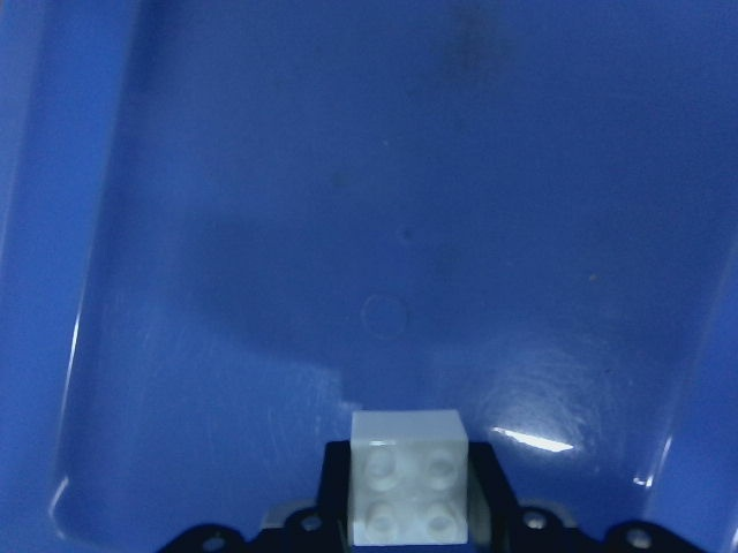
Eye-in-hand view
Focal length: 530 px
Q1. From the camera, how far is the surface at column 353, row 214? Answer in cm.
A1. around 19.0 cm

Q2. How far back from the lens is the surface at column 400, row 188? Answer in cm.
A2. around 18.8 cm

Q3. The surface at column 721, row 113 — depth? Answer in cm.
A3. around 18.1 cm

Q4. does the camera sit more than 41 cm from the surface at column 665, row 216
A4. no

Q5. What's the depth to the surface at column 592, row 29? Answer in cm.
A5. around 17.9 cm

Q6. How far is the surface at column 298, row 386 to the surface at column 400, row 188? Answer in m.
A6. around 0.082 m

